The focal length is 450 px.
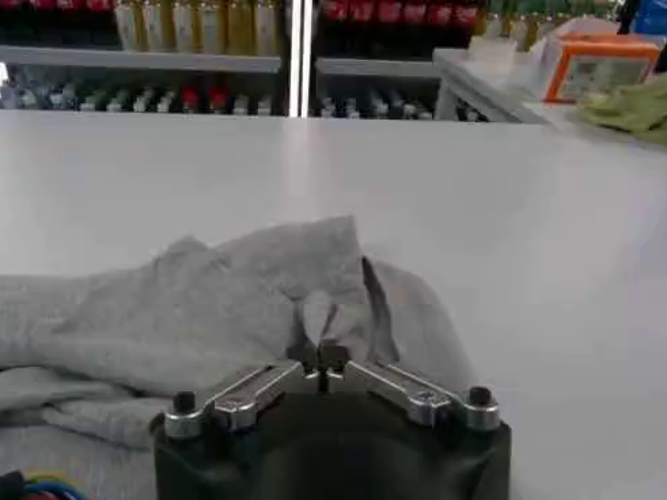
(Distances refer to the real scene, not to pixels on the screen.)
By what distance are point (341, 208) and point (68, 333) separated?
0.744ft

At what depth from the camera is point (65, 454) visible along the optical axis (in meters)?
0.178

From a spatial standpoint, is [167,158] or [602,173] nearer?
[167,158]

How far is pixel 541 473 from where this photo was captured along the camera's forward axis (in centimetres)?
19.4

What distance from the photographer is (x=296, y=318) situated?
24.3 centimetres

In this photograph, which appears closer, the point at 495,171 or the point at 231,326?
the point at 231,326

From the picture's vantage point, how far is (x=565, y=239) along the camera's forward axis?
14.44 inches

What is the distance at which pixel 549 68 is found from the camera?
2.430 ft

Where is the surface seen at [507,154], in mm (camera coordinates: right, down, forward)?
(196, -108, 521)

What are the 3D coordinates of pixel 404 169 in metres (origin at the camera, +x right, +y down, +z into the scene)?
(0.071, -0.082, 0.463)

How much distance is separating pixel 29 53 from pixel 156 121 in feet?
3.019

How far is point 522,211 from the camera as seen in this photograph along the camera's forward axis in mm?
403

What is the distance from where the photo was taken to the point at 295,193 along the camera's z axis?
39.4cm

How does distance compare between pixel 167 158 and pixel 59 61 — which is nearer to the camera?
pixel 167 158

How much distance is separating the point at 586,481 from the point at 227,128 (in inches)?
18.35

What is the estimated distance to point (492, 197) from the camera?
0.422 m

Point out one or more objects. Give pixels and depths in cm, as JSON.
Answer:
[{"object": "cloth", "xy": [262, 291], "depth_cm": 25.6}]

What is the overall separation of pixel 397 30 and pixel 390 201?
3.343ft
